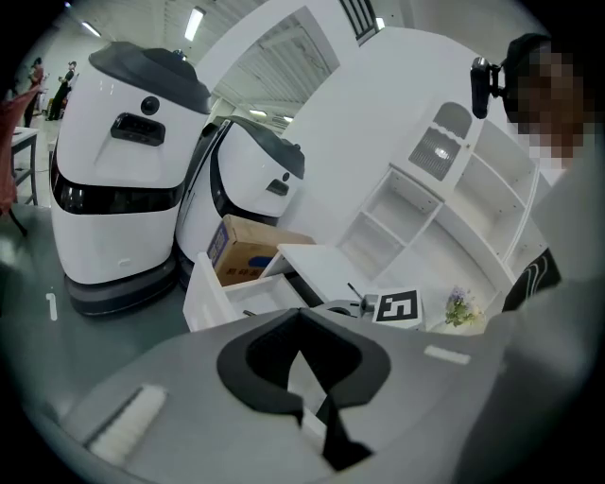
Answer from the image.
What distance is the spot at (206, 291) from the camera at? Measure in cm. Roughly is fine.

20 centimeters

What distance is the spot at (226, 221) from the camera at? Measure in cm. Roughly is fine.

49 centimeters

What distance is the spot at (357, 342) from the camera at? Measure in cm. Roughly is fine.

5 centimeters

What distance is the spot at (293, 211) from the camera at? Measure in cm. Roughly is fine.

115 centimeters

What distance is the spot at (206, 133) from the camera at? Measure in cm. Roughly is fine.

66 centimeters

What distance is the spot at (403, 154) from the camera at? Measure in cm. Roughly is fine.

51 centimeters

